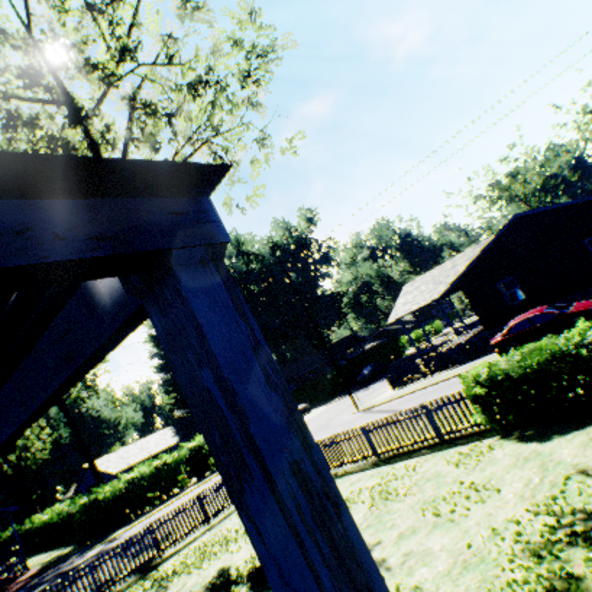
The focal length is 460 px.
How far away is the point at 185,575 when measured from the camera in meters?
13.3

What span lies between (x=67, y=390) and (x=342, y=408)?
3737 centimetres

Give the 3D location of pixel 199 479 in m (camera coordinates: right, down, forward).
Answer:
(-7.91, 14.88, 36.25)

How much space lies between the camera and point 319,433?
99.6 ft

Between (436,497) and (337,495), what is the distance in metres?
10.4

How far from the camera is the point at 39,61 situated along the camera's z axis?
14.4 m

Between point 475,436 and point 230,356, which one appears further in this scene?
point 475,436

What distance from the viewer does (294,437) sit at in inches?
59.1

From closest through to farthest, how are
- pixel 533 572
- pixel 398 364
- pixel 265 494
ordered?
1. pixel 265 494
2. pixel 533 572
3. pixel 398 364

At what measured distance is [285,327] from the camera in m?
79.0

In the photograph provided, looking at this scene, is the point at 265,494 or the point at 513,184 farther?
the point at 513,184

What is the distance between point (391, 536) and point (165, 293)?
9854mm

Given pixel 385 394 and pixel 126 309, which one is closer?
pixel 126 309

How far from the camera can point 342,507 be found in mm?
1503

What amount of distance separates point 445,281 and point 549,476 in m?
26.0

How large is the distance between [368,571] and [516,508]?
8.50 meters

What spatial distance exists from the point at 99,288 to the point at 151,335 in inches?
2912

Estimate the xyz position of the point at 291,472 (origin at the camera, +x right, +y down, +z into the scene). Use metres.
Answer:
(-0.02, 0.55, 1.42)

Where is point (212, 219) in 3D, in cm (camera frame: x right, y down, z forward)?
(-31, -28, 167)

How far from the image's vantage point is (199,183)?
5.40ft

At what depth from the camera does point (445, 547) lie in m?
8.27

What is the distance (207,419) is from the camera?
1.50m

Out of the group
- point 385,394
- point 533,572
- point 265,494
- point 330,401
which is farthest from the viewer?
point 330,401
